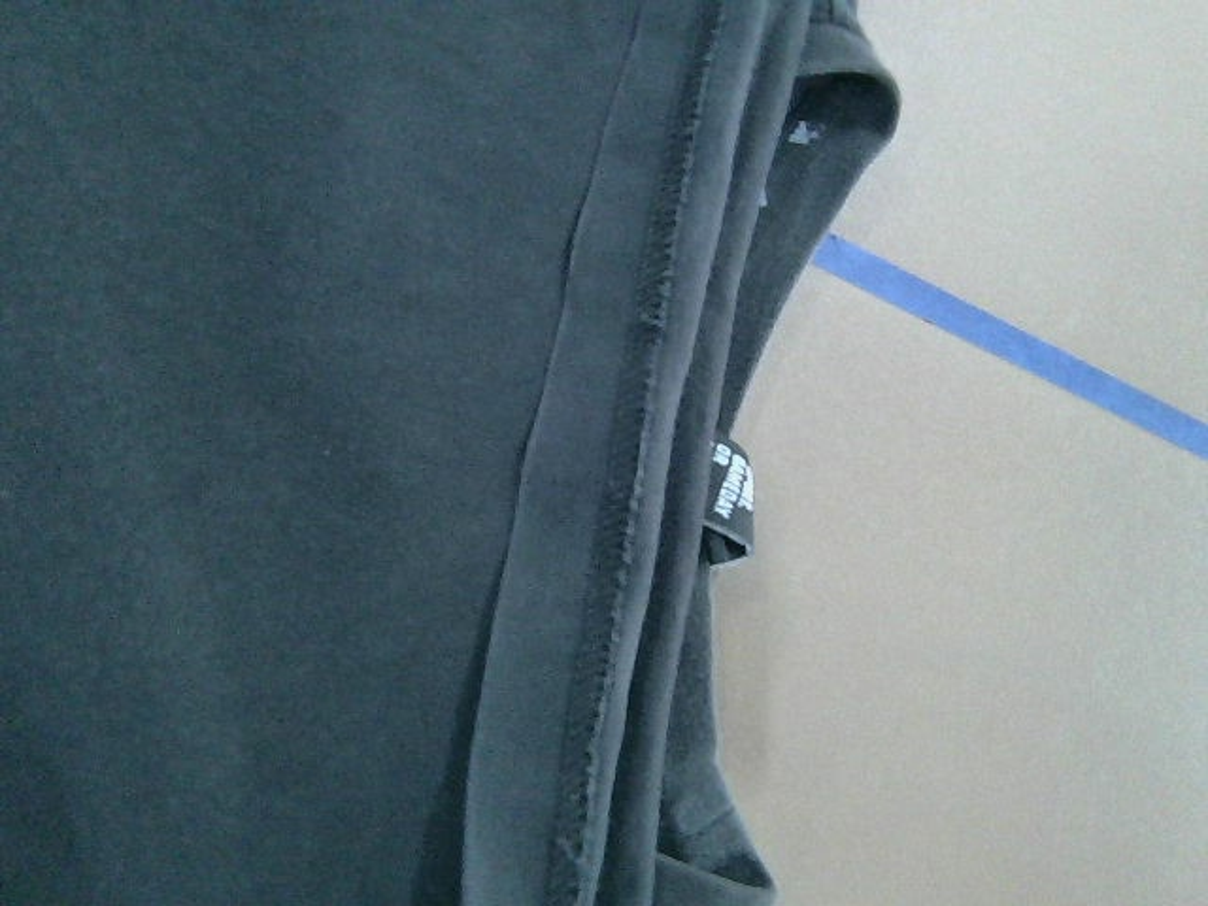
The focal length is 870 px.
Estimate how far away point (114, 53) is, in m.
0.162
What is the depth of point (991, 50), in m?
0.239
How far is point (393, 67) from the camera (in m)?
0.179
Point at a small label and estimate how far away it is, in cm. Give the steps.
Location: (731, 476)
Opposite edges: (727, 561), (731, 441)
Span in the image = √((731 - 727)² + (561 - 441)²) = 120 px
Real span ≈ 2.6 cm
Distance = focal length × real span / span in the image = 870 × 2.6 / 120 = 18.9 cm
